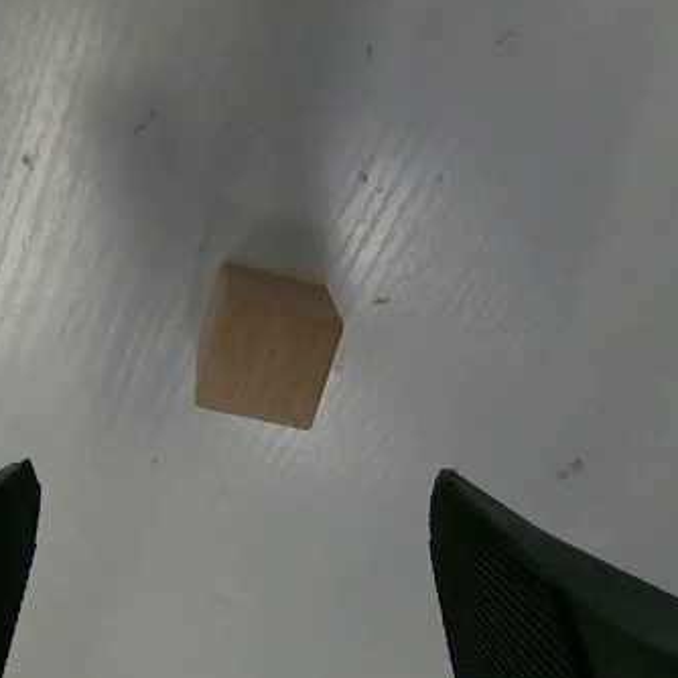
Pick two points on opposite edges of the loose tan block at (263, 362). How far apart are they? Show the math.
Real size ≈ 4.0 cm
Edge pixels: (251, 420), (284, 273)
Size in the image = √((284 − 251)² + (420 − 273)²) = 151 px
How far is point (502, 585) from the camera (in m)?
0.108
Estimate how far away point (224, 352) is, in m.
0.188
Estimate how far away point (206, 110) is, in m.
0.193
